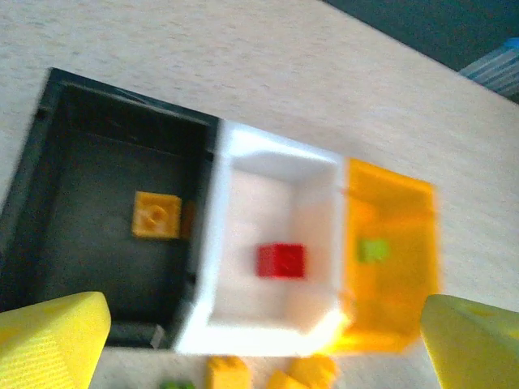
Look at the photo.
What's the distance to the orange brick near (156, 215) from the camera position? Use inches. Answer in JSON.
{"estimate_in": 9.8}
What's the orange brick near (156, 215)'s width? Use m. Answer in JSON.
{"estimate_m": 0.035}
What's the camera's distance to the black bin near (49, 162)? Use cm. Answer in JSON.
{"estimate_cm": 21.4}
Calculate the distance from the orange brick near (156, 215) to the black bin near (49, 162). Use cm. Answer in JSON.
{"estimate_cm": 8.2}
